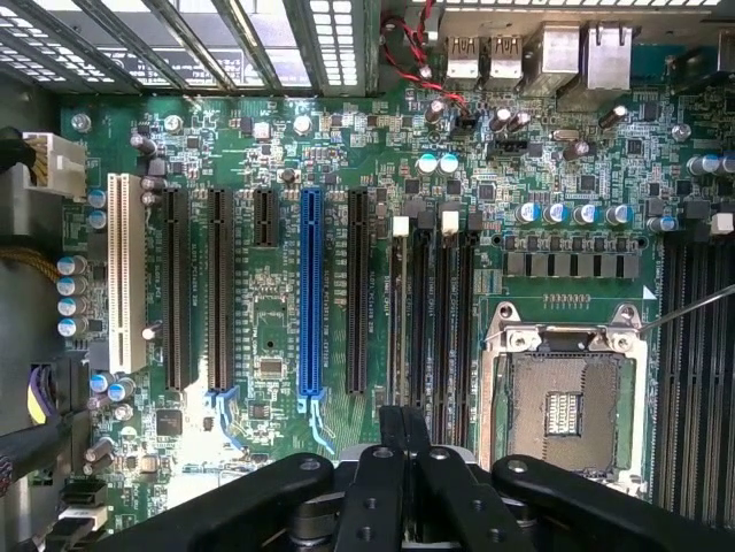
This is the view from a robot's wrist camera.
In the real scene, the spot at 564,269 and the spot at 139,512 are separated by 22.7 centimeters, point to point.
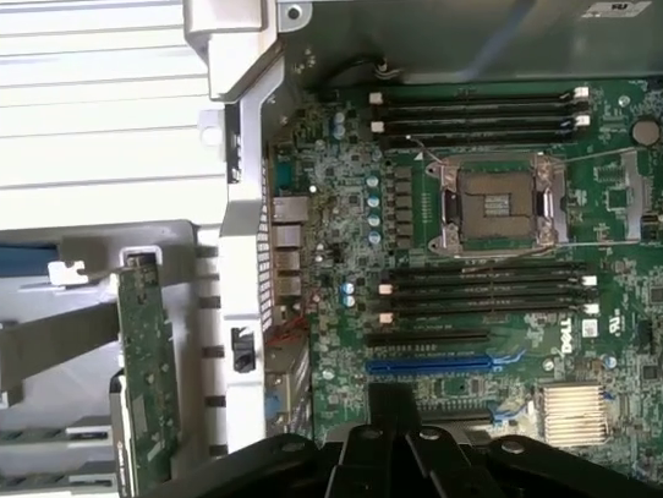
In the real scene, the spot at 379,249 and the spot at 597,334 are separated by 17.5 centimeters, point to point.
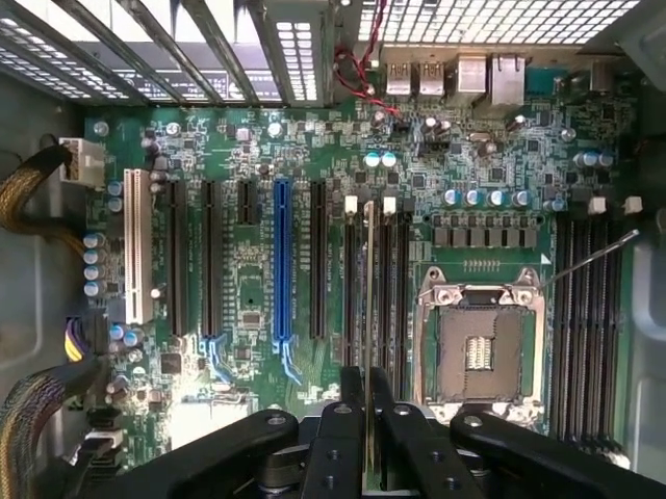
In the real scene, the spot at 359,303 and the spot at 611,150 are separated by 17.3 centimeters, point to point.
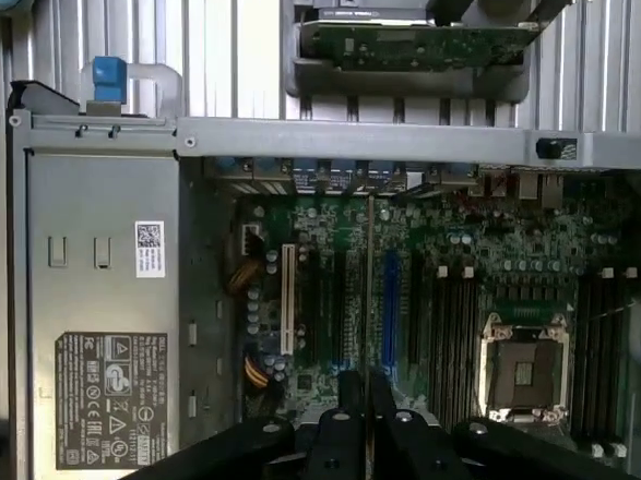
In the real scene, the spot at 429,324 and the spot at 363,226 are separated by 9.8 centimeters, point to point.
